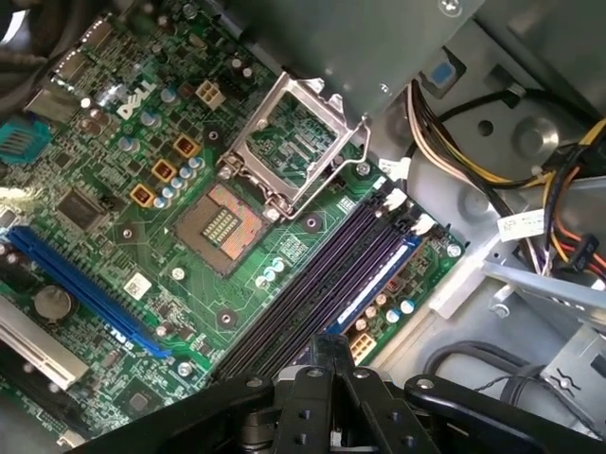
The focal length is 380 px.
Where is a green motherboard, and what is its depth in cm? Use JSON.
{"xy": [108, 196], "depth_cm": 20.9}
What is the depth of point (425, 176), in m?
0.228
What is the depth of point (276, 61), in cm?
21.9
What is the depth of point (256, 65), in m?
0.212
